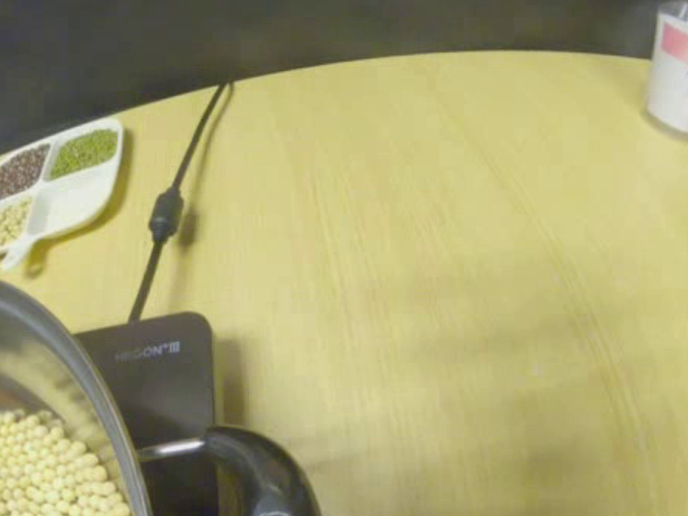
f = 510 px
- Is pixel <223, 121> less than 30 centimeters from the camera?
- No
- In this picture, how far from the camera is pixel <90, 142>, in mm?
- Roughly 407 millimeters
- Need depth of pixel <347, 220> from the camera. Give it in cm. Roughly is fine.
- Roughly 33 centimeters
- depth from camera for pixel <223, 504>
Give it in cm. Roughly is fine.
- Roughly 16 centimeters
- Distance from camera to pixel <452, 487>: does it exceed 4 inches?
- Yes
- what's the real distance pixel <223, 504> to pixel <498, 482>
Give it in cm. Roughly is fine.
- Roughly 13 centimeters
